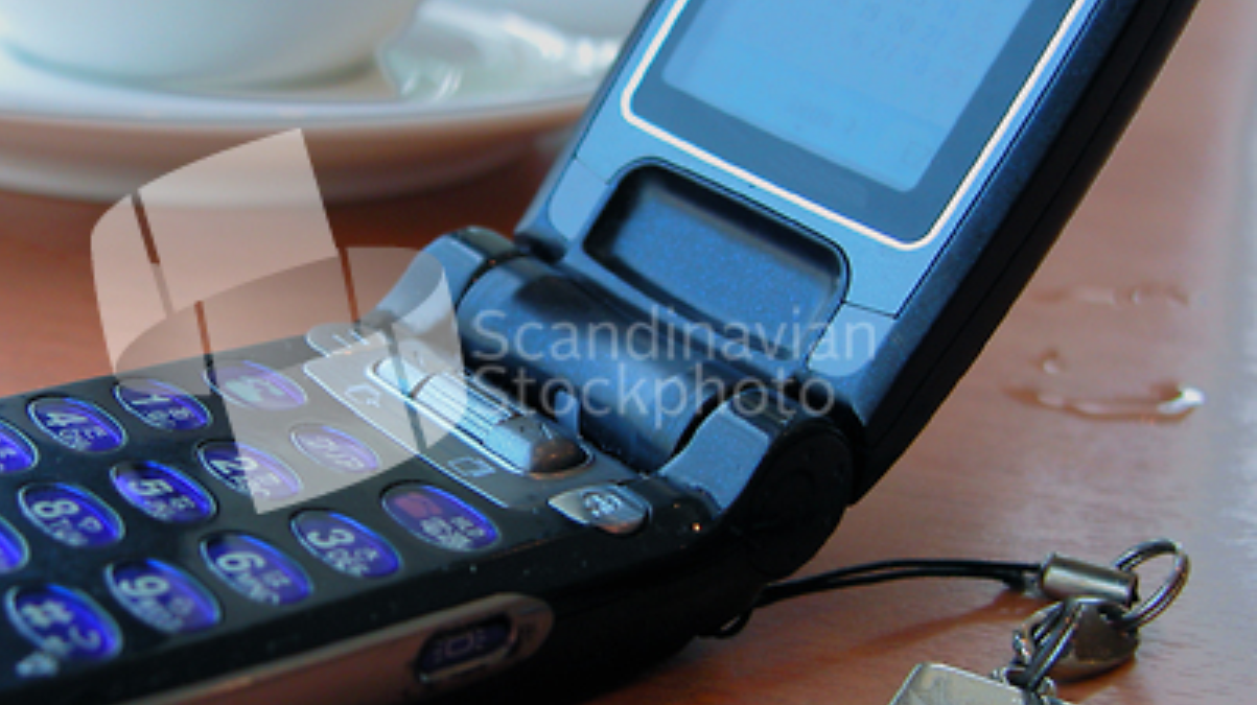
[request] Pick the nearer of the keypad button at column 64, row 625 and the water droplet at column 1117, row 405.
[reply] keypad button
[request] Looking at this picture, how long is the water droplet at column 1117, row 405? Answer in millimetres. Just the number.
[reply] 18
